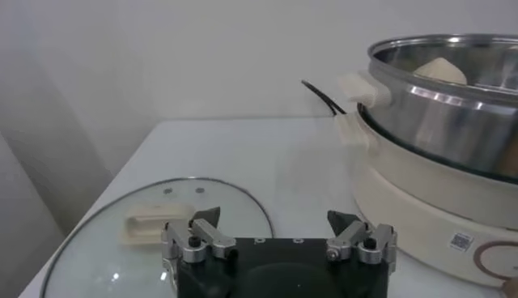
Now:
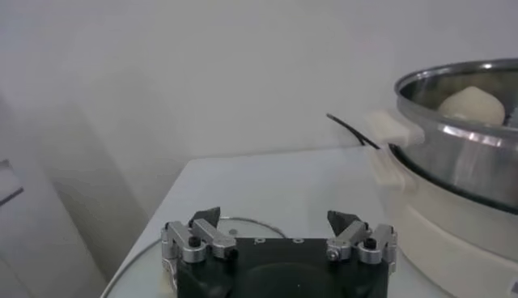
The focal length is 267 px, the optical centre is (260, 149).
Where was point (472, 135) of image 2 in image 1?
[436, 96]
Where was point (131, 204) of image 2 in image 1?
[94, 166]
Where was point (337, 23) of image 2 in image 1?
out of view
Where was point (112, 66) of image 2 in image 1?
[70, 11]
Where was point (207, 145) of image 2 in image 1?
[177, 107]
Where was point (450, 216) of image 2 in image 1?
[408, 176]
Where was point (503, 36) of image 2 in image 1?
[474, 16]
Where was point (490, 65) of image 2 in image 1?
[458, 39]
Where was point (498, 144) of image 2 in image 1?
[460, 104]
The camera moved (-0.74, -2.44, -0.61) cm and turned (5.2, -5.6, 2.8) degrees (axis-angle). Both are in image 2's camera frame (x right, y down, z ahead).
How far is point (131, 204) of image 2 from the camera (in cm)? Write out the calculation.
In image 1: (94, 166)
Lens distortion: small
Without the rotation = (94, 166) rotated by (-5.2, 5.6, -2.8) degrees = (128, 196)
Disparity in y = 196 - 204 = -8 px, too small to triangulate
Depth ≈ 79.9 cm
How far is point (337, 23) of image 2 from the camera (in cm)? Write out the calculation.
In image 1: out of view, so can't triangulate
Depth ≈ 55.1 cm
